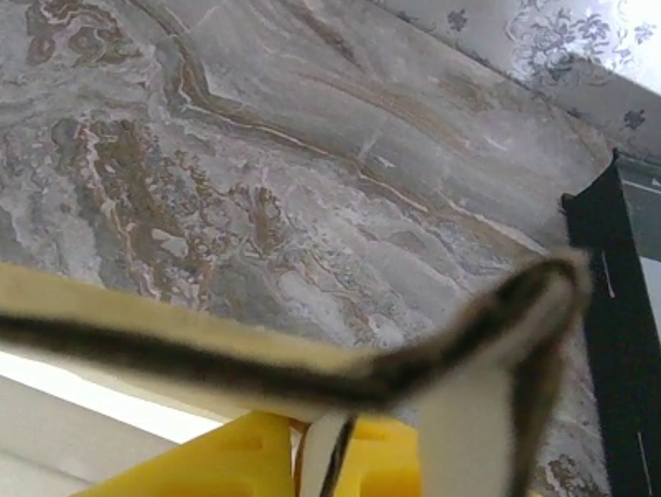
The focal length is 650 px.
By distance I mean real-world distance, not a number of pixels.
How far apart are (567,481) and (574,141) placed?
191 millimetres

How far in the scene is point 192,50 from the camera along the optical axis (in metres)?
0.305

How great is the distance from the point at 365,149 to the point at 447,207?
1.89 inches

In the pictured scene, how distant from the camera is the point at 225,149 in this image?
0.926ft

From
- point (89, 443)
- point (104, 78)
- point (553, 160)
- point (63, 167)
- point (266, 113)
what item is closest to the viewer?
point (89, 443)

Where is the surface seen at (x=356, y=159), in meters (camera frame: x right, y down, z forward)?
(0.012, -0.043, 0.306)

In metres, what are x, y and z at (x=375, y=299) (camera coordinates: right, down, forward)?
(0.018, 0.021, 0.271)

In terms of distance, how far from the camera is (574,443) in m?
0.270

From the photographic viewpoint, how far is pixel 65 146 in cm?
25.5

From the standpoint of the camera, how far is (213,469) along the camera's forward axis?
74mm

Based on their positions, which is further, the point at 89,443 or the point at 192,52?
the point at 192,52

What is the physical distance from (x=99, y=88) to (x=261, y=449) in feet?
0.778

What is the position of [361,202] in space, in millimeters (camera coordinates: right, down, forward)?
(14, -21, 295)

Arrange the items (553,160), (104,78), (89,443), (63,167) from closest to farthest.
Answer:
1. (89,443)
2. (63,167)
3. (104,78)
4. (553,160)

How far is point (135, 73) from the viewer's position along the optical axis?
0.286 m

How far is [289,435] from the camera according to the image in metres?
0.084

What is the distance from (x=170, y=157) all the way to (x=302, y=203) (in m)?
0.060

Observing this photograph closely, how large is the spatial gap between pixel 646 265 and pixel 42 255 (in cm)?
24.2

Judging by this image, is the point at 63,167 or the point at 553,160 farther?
the point at 553,160

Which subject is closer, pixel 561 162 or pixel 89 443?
pixel 89 443

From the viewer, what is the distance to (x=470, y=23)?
14.37 inches

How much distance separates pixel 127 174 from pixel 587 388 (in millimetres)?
214

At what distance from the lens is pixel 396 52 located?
355mm
